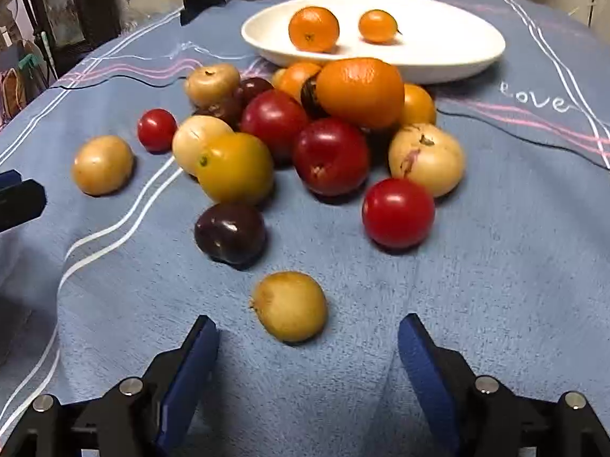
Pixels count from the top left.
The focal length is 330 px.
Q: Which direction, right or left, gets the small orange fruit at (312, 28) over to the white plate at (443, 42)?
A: right
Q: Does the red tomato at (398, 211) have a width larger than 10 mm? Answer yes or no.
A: yes
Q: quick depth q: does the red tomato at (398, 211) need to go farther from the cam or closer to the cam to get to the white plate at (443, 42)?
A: farther
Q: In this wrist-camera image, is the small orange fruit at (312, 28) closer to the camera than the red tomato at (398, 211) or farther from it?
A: farther
